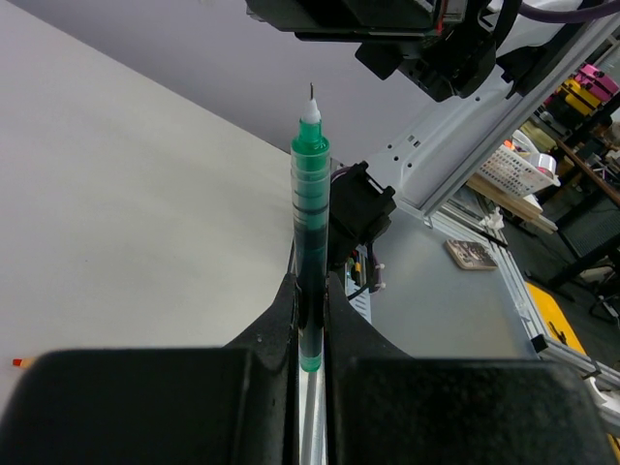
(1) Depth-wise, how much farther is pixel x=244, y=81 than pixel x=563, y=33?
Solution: ~13.2 in
